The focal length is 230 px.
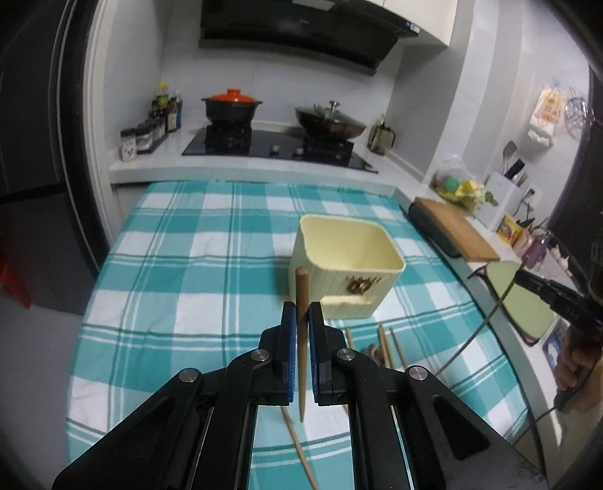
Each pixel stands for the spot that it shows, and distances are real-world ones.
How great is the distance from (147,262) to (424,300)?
1.911ft

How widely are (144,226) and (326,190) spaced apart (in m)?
0.55

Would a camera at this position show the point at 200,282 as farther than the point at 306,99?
No

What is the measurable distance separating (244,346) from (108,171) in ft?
2.23

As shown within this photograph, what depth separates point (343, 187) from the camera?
765mm

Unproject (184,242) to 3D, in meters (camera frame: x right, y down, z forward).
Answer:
(-0.240, -0.015, 0.444)

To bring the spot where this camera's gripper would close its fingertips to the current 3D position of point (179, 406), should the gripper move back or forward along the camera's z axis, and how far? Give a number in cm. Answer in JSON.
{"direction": "back", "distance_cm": 8.4}

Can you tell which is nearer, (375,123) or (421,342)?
(421,342)

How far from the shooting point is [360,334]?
36.8 centimetres

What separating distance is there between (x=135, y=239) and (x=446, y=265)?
80.3cm

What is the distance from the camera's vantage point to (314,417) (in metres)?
0.25

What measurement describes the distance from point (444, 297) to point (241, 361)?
0.55 meters

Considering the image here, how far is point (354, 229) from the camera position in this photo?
412mm

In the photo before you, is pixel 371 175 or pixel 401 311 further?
pixel 371 175

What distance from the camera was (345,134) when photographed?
32.90 inches

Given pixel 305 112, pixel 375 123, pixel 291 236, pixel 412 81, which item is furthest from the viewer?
pixel 375 123

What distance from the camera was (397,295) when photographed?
45.3 centimetres

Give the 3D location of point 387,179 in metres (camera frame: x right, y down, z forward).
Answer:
(0.346, -0.274, 0.842)

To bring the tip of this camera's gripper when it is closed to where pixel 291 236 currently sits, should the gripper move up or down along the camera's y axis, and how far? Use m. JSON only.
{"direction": "up", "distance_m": 0.065}

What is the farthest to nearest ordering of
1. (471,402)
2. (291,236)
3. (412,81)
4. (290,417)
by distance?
1. (412,81)
2. (291,236)
3. (471,402)
4. (290,417)

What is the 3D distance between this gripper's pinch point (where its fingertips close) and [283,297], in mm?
272

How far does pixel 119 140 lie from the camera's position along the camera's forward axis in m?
0.55

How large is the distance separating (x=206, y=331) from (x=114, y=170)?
1.999ft

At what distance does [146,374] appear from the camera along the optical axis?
234 mm

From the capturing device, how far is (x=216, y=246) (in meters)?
0.45

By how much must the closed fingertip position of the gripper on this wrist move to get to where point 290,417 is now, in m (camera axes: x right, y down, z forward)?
(-0.012, 0.183, 0.113)

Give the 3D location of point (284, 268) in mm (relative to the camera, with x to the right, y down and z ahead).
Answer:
(-29, 36, 451)
